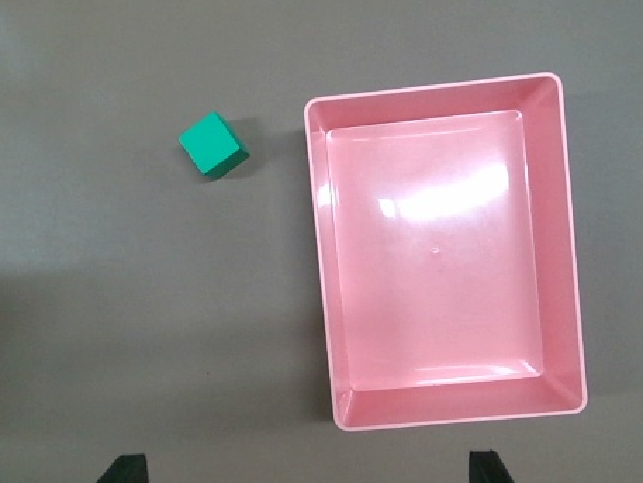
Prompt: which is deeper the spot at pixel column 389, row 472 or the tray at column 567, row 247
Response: The spot at pixel column 389, row 472 sits farther back.

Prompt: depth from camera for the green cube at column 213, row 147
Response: Depth: 22.8 inches.

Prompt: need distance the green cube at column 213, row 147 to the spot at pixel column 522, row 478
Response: 19.8 inches

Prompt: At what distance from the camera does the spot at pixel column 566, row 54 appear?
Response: 23.1 inches from the camera.

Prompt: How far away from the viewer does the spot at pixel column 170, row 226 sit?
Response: Somewhere near 25.1 inches.

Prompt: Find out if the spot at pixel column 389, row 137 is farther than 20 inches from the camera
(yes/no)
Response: Yes.

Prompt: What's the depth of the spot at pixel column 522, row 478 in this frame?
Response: It's about 23.5 inches away.

